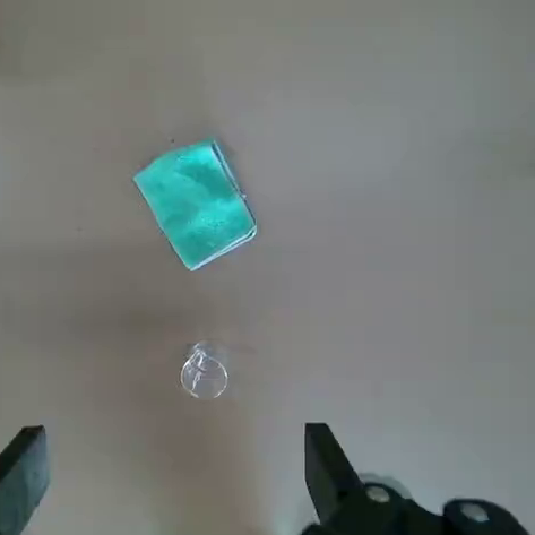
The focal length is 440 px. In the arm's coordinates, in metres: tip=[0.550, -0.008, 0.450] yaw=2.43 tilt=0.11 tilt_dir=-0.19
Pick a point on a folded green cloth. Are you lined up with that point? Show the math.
Folded green cloth: at (193, 205)
Going straight down, the gripper lands at: (230, 257)
Error right in the picture ≈ -0.047 m
Error up in the picture ≈ 0.070 m
Picture right, in the arm's axes = (cos(yaw), sin(yaw)) = (cos(2.43), sin(2.43)) = (-0.757, 0.653)
Picture up, in the arm's axes = (-sin(yaw), cos(yaw)) = (-0.653, -0.757)
Move = error right × picture right + error up × picture up = -0.047 × (-0.757, 0.653) + 0.070 × (-0.653, -0.757) = (-0.010, -0.084) m
New position = tip + move = (0.550, -0.008) + (-0.010, -0.084) = (0.540, -0.092) m
Distance to move = √((-0.010)² + (-0.084)²) = 0.085 m
Lined up (within 0.02 m)? 0.085 ≥ 0.02, so no
